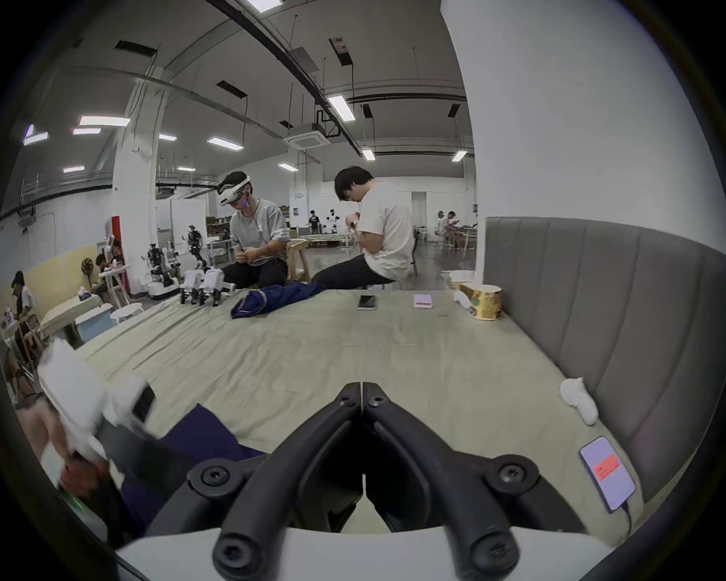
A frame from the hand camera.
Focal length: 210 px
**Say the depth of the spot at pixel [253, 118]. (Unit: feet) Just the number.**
18.0

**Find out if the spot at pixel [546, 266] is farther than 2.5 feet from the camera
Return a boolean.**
False

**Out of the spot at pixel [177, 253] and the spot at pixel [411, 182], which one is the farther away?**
spot at pixel [411, 182]

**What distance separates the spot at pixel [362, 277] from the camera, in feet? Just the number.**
4.0

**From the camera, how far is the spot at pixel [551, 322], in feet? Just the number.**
1.4

